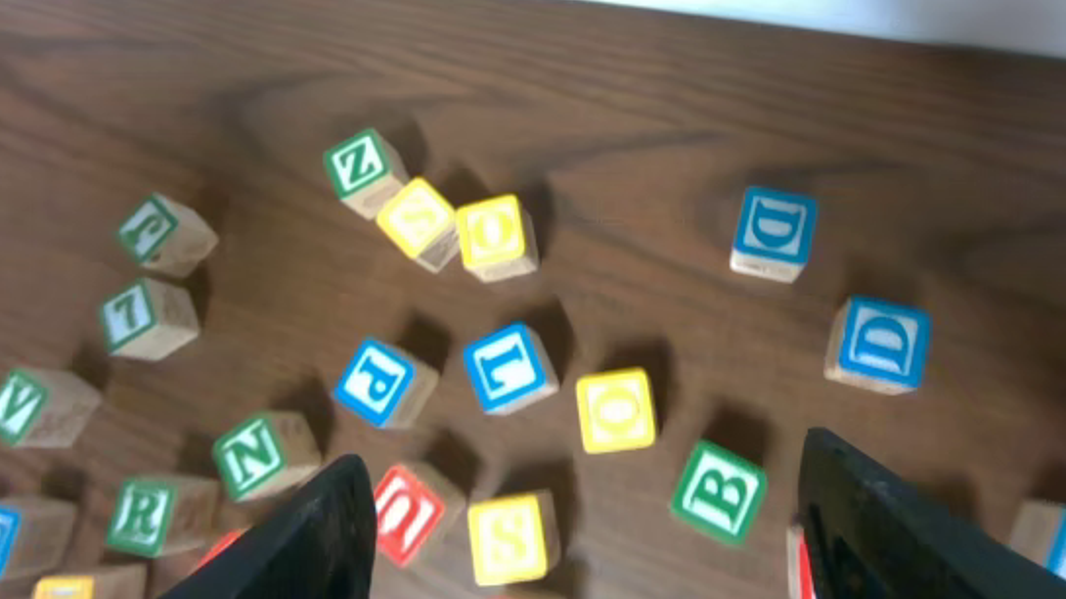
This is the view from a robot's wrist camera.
> Does the yellow block at x=615, y=394 measure less than 5 centimeters in width? Format: JSON
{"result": true}
> With the yellow block at x=615, y=394 as the fixed target, is the green-lettered block at x=722, y=484 moved down or up in the image? Format: JSON
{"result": "up"}
> If the fingers spread to 1 centimeter, is the green-lettered block at x=722, y=484 too wide for them? Format: JSON
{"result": true}
